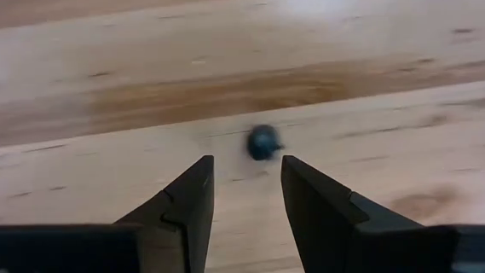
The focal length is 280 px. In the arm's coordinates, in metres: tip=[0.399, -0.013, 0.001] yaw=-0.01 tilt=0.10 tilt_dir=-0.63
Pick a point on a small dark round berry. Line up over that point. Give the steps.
Small dark round berry: pixel (264, 142)
Where the gripper would land: (248, 154)
Offset right in the image ≈ 0.007 m
Offset up in the image ≈ 0.006 m
Image right, in the arm's axes = (cos(yaw), sin(yaw)) = (cos(-0.01), sin(-0.01)) = (1.000, -0.010)
Image up, in the arm's axes = (-sin(yaw), cos(yaw)) = (0.010, 1.000)
Move = offset right × image right + offset up × image up = 0.007 × (1.000, -0.010) + 0.006 × (0.010, 1.000) = (0.007, 0.006) m
New position = tip + move = (0.399, -0.013) + (0.007, 0.006) = (0.406, -0.007) m
Distance to move = √(0.007² + 0.006²) = 0.009 m
Lined up before the move (within 0.02 m)? 0.009 < 0.02, so yes
